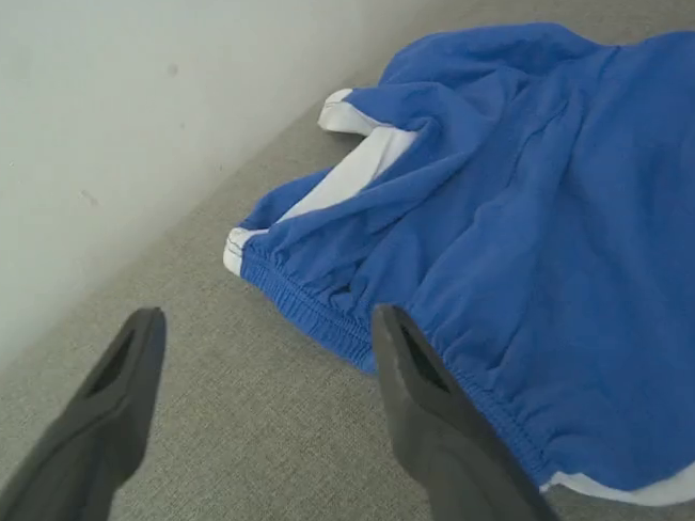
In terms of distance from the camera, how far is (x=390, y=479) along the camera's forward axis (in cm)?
22.2

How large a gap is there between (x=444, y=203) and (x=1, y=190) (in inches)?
12.81

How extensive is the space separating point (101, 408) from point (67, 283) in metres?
0.431

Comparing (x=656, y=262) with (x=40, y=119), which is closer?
(x=656, y=262)

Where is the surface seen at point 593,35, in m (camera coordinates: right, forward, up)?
(0.169, 0.371, 0.155)

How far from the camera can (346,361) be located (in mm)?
262

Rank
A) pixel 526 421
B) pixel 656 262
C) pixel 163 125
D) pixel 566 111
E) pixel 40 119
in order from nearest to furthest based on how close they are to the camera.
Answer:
1. pixel 526 421
2. pixel 656 262
3. pixel 566 111
4. pixel 40 119
5. pixel 163 125

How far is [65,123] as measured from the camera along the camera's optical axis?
38.1cm

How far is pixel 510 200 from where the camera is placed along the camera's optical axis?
0.810 feet

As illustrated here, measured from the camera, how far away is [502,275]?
0.727 ft

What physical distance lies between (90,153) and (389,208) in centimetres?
27.6

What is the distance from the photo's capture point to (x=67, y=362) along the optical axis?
1.058 feet

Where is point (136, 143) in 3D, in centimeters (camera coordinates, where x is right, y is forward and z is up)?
(-18.2, 43.4, 10.1)

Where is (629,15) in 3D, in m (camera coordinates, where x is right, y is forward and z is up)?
(0.197, 0.377, 0.172)

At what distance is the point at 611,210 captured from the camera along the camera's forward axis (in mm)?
249

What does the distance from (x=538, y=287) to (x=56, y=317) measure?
41.5 centimetres

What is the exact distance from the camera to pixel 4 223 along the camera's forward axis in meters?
0.381

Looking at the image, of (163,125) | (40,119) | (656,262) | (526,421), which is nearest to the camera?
(526,421)

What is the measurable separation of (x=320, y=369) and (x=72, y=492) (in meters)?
0.204

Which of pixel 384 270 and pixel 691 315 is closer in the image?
pixel 691 315

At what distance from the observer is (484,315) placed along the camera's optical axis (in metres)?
0.215

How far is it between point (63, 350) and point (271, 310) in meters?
0.151

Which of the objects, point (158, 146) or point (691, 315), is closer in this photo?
point (691, 315)
